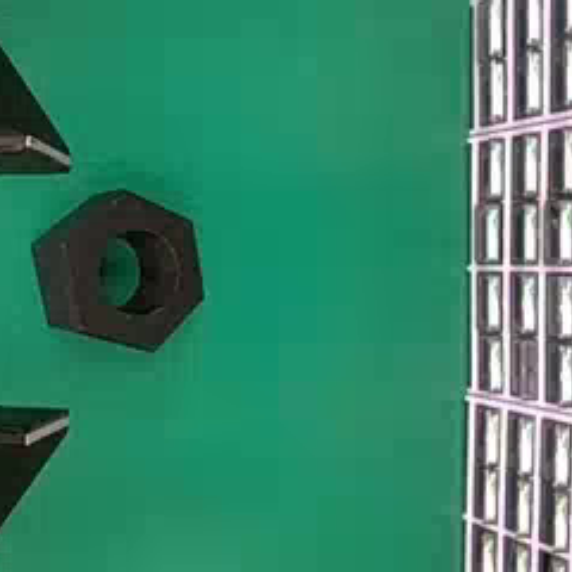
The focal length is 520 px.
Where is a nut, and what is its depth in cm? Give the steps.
Pixel: (70, 277)
Edge pixels: (36, 270), (201, 270)
Span in pixels = 201 − 36 = 165 px
Physical span ≈ 9.4 cm
Depth = focal length × physical span ÷ span in pixels = 520 × 9.4 ÷ 165 = 29.6 cm
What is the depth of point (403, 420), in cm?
57.8
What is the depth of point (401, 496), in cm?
58.1
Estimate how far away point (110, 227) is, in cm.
28.8
